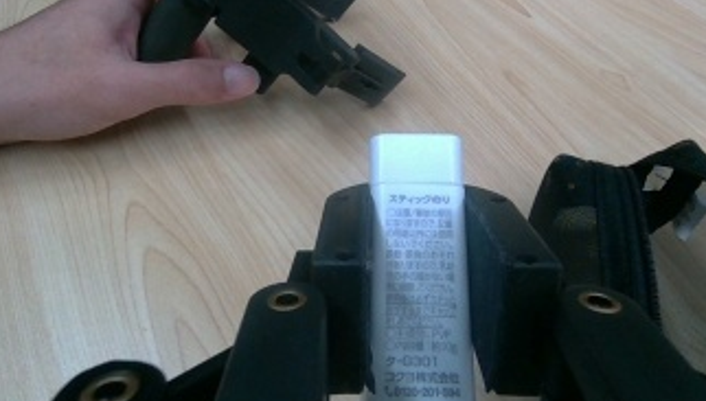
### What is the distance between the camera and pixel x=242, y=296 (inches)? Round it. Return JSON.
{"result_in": 8}

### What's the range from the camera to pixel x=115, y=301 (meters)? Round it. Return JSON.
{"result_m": 0.20}

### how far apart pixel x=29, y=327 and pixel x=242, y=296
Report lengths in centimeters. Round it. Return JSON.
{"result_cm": 9}

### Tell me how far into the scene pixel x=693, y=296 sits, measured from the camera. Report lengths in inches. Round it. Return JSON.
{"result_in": 8}

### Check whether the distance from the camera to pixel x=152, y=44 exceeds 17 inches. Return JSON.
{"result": false}

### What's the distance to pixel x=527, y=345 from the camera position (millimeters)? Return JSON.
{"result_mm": 76}

